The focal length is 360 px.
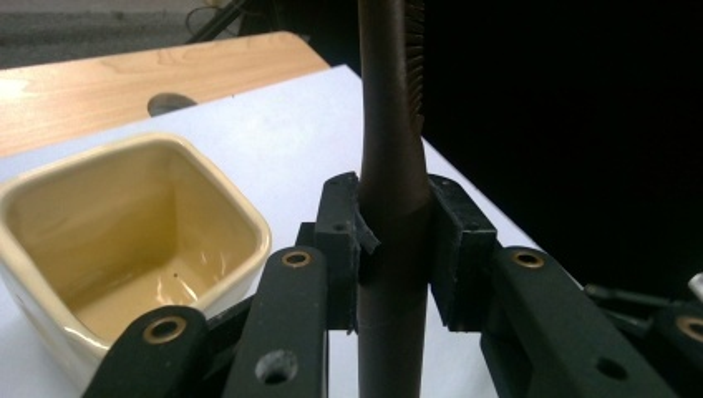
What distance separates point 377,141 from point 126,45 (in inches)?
59.89

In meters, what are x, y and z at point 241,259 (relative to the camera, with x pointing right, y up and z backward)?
(-0.056, -0.031, -0.183)

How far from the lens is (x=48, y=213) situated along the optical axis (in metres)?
0.148

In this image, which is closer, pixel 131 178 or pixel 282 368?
pixel 282 368

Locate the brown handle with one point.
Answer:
(393, 166)

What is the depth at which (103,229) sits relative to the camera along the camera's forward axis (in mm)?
180

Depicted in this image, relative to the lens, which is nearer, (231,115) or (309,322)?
(309,322)

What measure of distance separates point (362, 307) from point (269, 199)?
0.761 feet

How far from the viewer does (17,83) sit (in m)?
0.293

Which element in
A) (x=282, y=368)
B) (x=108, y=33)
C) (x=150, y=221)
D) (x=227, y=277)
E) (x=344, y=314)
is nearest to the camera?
(x=282, y=368)

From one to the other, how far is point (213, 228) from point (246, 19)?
4.592 feet

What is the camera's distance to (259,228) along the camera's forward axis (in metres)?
0.163

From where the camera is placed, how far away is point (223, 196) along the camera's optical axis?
0.171 metres

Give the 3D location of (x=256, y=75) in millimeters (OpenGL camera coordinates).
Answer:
(-117, 152, -440)

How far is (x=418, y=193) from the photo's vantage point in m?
0.088

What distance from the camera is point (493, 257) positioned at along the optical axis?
0.249 ft

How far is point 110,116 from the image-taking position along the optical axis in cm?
31.4
